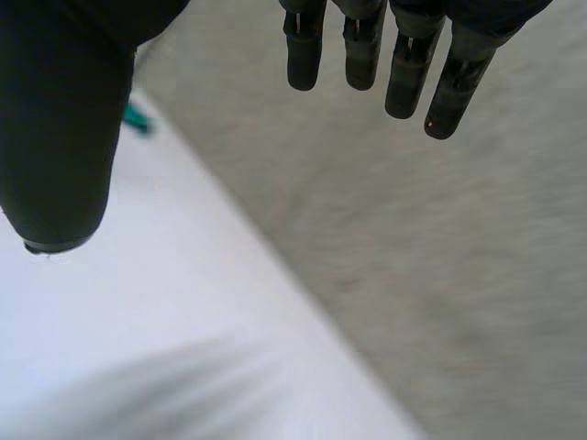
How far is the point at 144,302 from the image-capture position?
1.317 ft

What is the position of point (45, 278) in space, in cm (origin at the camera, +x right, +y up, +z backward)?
(-21.7, -5.4, -31.7)

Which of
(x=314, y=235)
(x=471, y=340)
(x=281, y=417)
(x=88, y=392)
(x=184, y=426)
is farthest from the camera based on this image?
(x=314, y=235)

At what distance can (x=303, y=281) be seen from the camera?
625 millimetres

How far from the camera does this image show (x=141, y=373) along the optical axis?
1.064ft

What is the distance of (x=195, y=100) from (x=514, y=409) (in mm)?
772

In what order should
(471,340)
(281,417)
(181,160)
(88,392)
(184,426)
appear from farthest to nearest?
(181,160)
(471,340)
(281,417)
(184,426)
(88,392)

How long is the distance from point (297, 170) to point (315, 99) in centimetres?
13.9

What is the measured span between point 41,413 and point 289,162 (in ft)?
1.697

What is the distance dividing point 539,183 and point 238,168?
504 millimetres

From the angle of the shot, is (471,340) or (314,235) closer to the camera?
(471,340)

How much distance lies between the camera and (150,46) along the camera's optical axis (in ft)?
2.729

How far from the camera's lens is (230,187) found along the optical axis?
2.300ft

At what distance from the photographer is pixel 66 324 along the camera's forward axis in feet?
0.982

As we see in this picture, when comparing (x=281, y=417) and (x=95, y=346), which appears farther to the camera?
(x=281, y=417)

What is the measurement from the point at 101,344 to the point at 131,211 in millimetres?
246

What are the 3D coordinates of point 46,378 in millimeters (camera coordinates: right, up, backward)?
(-173, -114, -253)

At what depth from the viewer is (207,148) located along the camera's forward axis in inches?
28.88

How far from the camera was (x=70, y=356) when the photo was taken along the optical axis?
0.281 metres

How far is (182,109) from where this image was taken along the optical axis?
0.770 metres

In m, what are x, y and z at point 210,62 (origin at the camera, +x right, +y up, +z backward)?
(-0.170, 0.329, -0.766)

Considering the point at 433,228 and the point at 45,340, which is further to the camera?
the point at 433,228

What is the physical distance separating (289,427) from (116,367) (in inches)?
9.34
